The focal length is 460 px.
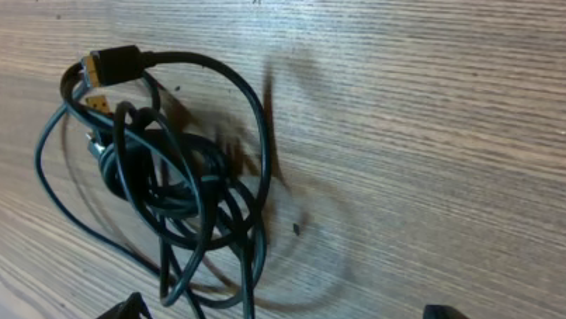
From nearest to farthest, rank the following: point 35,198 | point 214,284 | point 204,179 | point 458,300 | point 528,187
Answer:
point 528,187, point 458,300, point 204,179, point 214,284, point 35,198

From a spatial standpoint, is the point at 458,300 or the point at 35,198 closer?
the point at 458,300

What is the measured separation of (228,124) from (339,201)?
0.082 m

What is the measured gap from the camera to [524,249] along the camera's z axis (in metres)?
0.200

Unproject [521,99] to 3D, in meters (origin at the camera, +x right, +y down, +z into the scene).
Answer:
(0.099, -0.025, 0.187)

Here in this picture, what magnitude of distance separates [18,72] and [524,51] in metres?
0.383

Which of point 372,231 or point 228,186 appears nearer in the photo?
point 372,231

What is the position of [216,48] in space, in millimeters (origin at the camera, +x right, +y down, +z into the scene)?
(-38, -65, 267)

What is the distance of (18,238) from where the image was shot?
0.455 m

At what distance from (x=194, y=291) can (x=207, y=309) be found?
0.016m

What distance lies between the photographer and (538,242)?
19.6cm

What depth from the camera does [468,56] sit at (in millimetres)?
195

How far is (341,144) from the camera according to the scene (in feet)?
0.778

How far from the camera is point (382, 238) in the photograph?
0.237 meters

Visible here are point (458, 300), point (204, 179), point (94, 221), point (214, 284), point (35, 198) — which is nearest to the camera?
point (458, 300)

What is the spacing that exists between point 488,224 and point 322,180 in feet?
0.281

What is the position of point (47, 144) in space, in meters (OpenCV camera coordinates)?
(-0.200, -0.013, 0.388)

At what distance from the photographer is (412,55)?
208 millimetres

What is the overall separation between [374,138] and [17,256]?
411 millimetres

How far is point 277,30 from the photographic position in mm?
243

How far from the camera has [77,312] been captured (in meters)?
0.425

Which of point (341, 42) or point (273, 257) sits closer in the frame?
point (341, 42)

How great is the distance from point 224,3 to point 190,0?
0.025 meters
